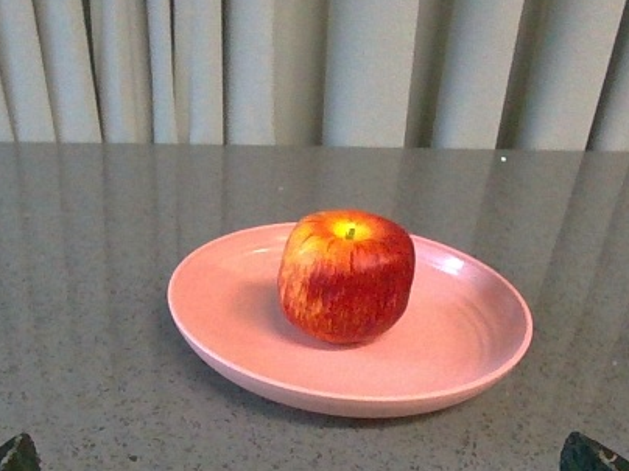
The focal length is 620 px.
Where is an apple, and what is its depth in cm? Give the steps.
Position in the image: (346, 275)
Opposite edges: (329, 342), (361, 212)
Apparent span = √((361 − 329)² + (342 − 212)²) = 134 px
True span ≈ 7.0 cm
Distance from the camera = focal length × true span / apparent span = 620 × 7.0 / 134 = 32.4 cm
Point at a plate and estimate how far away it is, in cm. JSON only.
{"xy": [467, 350], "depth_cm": 33.0}
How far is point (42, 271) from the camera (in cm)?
42.5
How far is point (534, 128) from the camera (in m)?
0.719
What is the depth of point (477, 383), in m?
0.271
